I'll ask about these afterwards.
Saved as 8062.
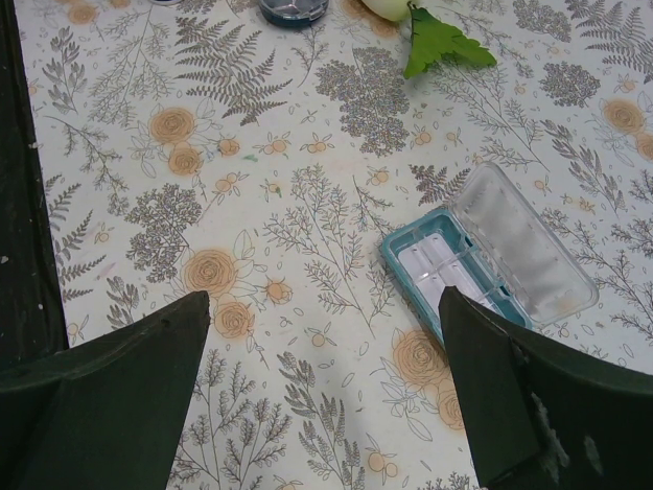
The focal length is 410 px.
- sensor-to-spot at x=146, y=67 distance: 0.391 m
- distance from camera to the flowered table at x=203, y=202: 0.338 m
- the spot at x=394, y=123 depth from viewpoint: 0.377 m
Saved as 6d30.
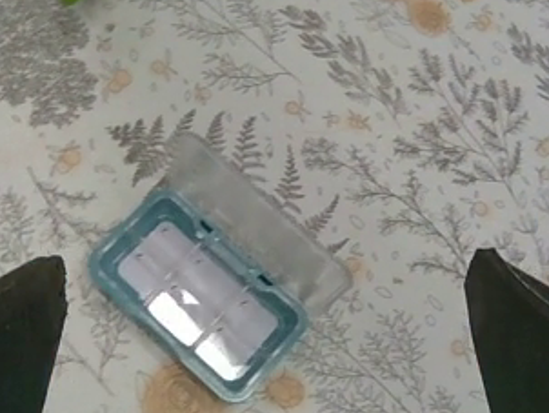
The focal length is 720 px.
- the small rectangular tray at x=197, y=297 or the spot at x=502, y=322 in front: the spot at x=502, y=322
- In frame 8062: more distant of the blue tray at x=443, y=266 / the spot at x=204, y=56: the spot at x=204, y=56
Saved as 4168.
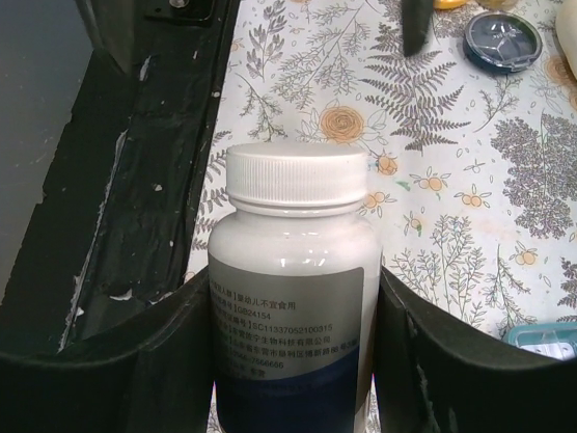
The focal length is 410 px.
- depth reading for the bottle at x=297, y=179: 0.097 m
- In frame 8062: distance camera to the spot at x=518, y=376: 0.088 m
